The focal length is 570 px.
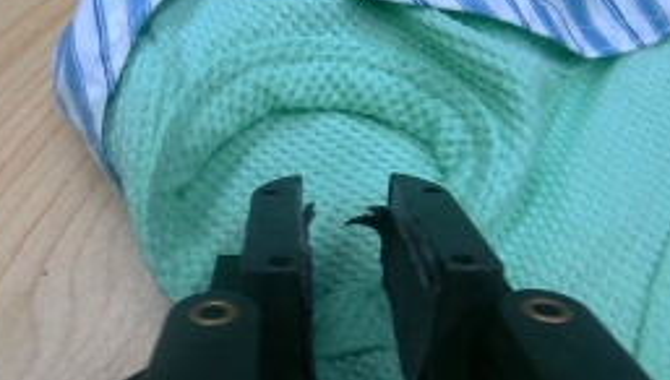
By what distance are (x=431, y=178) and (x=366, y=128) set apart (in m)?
0.016

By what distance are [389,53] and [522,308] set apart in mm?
61

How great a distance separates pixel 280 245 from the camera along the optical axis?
78mm

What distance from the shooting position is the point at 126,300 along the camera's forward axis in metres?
0.108

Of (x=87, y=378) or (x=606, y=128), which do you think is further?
(x=606, y=128)

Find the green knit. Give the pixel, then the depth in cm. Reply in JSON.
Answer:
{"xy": [561, 183], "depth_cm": 12.3}

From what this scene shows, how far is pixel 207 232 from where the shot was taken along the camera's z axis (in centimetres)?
10.1

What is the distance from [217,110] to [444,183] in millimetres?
45

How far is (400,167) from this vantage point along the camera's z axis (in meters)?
0.109

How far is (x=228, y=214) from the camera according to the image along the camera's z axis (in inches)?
4.05

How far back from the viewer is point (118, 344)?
0.103 m

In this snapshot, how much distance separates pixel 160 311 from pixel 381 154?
52 mm

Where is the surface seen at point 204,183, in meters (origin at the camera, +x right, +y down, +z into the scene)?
(-0.024, -0.001, 0.105)

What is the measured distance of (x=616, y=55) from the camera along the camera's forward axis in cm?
14.3

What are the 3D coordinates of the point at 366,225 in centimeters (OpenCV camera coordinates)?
(0.5, 0.6, 10.2)

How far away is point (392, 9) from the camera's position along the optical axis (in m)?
0.118

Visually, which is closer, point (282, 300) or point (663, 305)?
point (282, 300)
